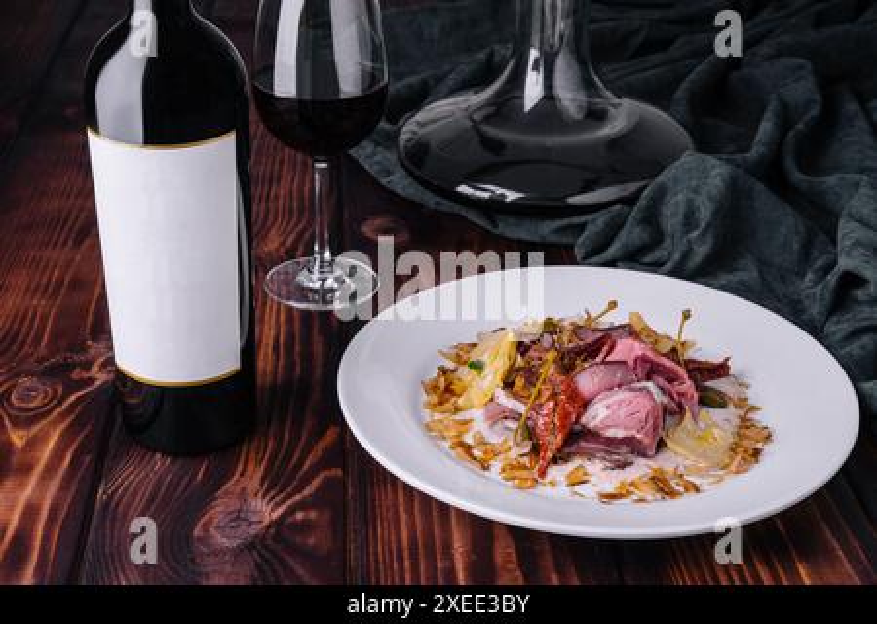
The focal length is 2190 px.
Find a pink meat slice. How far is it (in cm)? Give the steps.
Pixel: (657, 371)
Edge pixels: (616, 342), (698, 410)
Apparent size = √((698 - 616)² + (410 - 342)²) = 107 px
Actual size ≈ 5.6 cm
Distance = focal length · actual size / apparent size = 2190 · 5.6 / 107 = 114.6 cm
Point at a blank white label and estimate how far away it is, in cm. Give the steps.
Pixel: (170, 258)
Edge pixels: (160, 149), (184, 385)
Apparent size = √((184 - 160)² + (385 - 149)²) = 237 px
Actual size ≈ 11.8 cm
Distance = focal length · actual size / apparent size = 2190 · 11.8 / 237 = 109.0 cm
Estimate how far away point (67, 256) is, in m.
1.376
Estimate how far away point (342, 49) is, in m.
1.224
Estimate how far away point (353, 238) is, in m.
1.408
